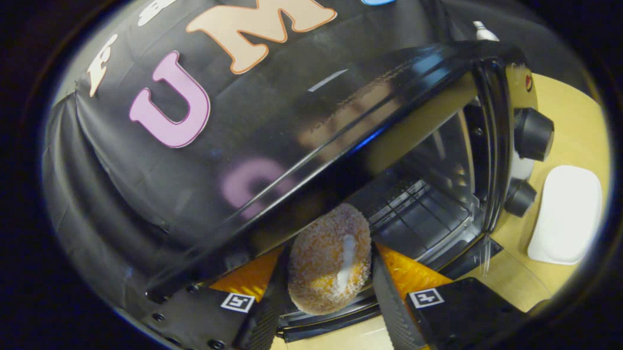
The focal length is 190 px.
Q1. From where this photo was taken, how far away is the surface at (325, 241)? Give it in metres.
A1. 0.114 metres

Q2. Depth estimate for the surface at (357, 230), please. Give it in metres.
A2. 0.116 metres

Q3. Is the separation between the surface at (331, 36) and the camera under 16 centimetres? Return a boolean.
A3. false

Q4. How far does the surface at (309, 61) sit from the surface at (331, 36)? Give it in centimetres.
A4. 11.2 centimetres

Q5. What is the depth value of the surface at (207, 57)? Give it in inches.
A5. 14.8 inches

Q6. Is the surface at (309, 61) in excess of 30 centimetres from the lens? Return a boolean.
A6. true

